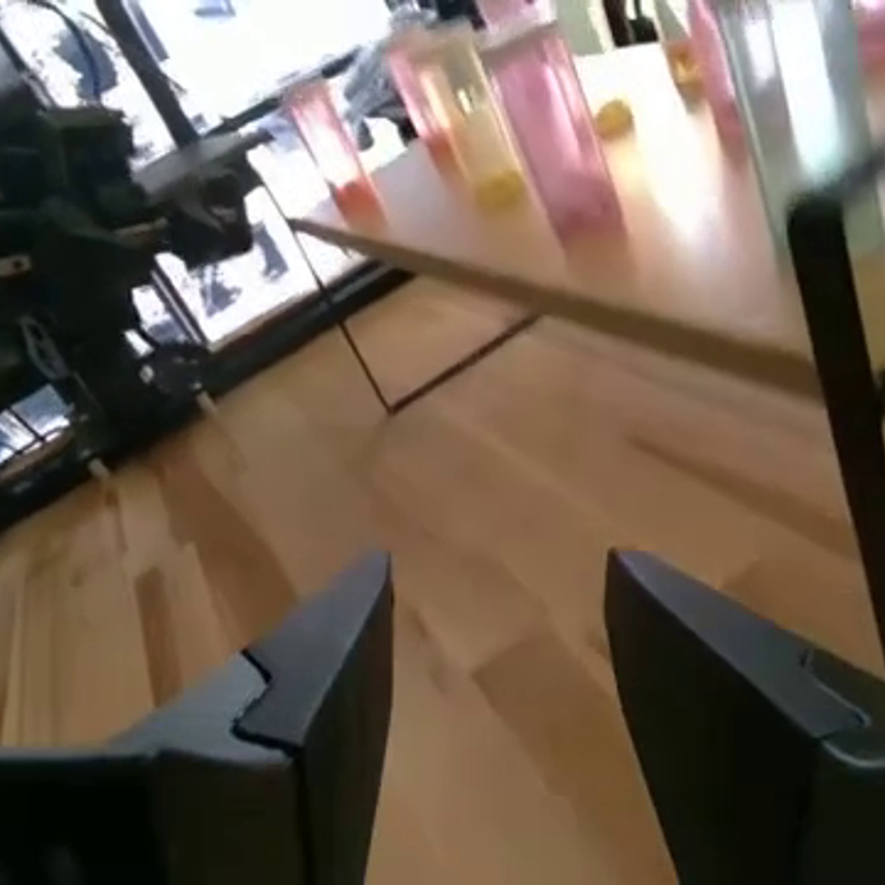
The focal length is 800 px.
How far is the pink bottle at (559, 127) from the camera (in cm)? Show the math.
Actual size ≈ 2.4 cm
Edges: (516, 145), (591, 115)
Size in pixels = √((591 − 516)² + (145 − 115)²) = 81 px
Distance = focal length × actual size / size in pixels = 800 × 2.4 / 81 = 23.7 cm
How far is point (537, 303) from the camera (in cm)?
24.0
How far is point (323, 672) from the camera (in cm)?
6.9
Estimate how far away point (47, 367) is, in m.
0.676
